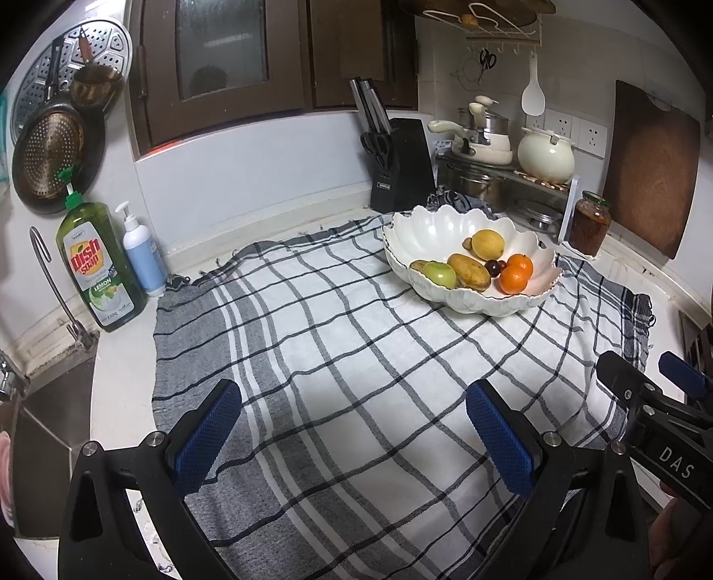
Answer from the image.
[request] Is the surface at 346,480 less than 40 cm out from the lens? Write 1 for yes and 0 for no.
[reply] 1
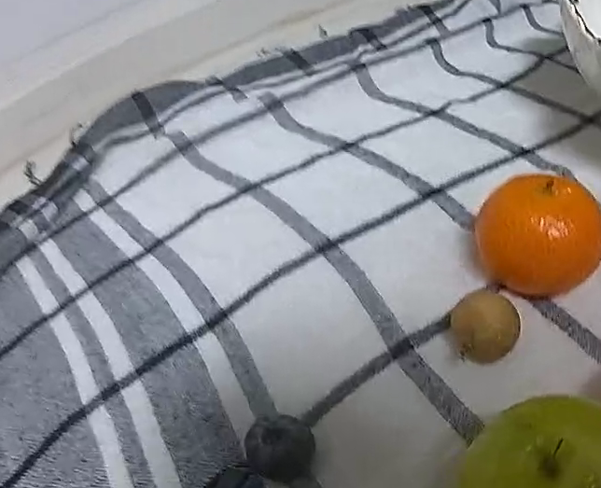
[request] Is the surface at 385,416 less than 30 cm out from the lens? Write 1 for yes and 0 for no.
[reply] 1
